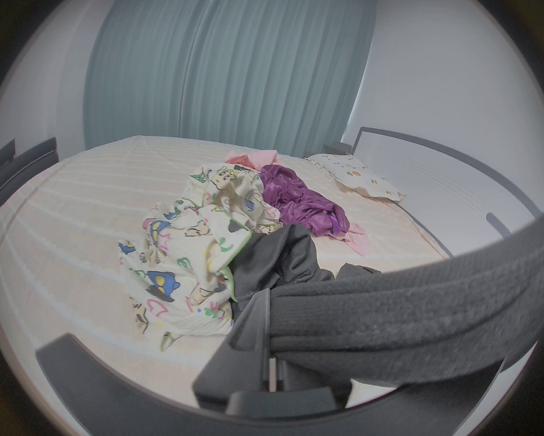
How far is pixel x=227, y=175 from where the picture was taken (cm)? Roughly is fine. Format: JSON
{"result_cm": 18}
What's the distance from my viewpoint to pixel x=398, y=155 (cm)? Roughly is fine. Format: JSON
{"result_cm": 72}
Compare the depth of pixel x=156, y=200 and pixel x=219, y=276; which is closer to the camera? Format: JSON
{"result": "pixel x=219, y=276"}
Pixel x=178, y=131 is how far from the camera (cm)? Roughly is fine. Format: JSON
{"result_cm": 122}
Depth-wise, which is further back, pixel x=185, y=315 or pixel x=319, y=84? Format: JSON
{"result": "pixel x=319, y=84"}
